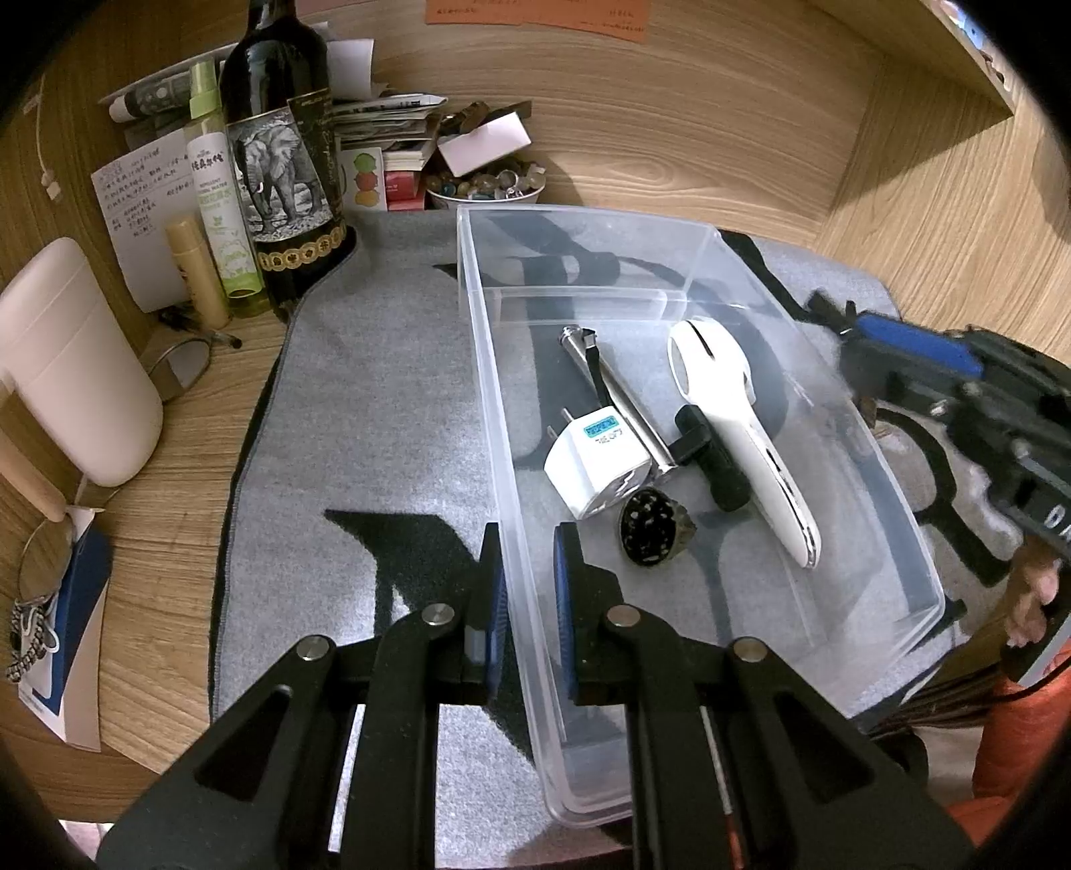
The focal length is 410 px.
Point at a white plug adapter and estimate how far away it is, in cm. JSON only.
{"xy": [596, 463], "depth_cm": 15.3}
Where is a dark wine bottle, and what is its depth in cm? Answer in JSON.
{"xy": [280, 221], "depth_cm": 19.2}
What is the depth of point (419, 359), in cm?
23.1
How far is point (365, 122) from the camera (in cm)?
21.1
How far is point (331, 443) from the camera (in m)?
0.192
